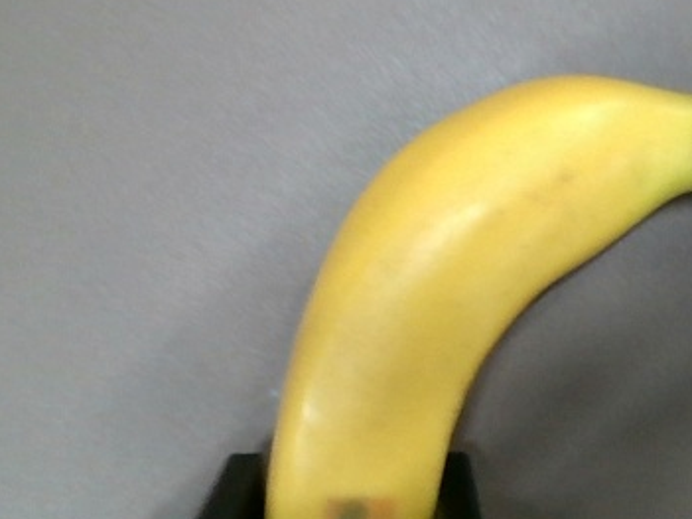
Tell me how far it is between the point at (405, 302) and the banana at (450, 296).
=> Looks like 0.8 cm.
what depth is the banana at (450, 296) at
=> Somewhere near 13.2 cm.
Checking: how far is the point at (121, 502) from the point at (257, 330)?
=> They're about 4.9 cm apart.
